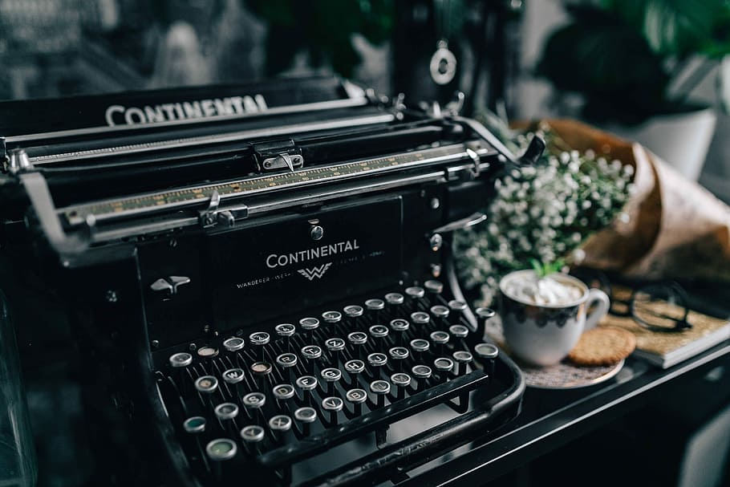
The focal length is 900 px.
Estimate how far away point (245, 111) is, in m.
0.897
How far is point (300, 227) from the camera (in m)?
0.758
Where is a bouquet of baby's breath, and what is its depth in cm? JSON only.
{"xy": [541, 213], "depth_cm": 93.6}
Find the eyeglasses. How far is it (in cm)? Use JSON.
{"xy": [642, 301], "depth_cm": 96.1}
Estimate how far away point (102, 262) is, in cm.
67.4
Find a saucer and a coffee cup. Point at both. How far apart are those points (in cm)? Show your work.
Saucer: at (556, 371), depth ≈ 84.4 cm
Coffee cup: at (547, 314), depth ≈ 81.1 cm
Offset in the image plane ≈ 5.7 cm
Depth offset = 84.4 - 81.1 = 3.3 cm
Straight-line distance = sqrt(offset in the image plane^2 + depth offset^2) = sqrt(5.7^2 + 3.3^2) = 6.6 cm
